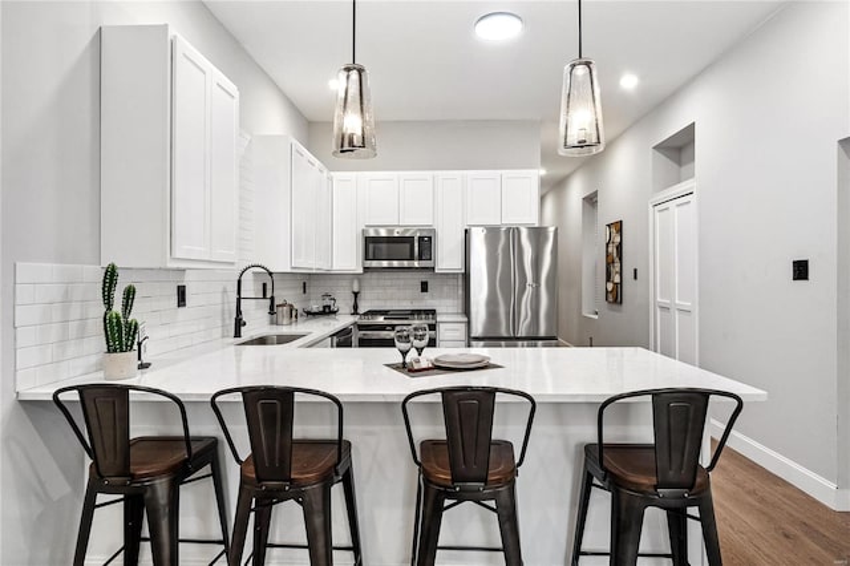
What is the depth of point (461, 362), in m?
2.16
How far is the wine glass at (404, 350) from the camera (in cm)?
206.2
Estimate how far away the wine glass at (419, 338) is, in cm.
209.0
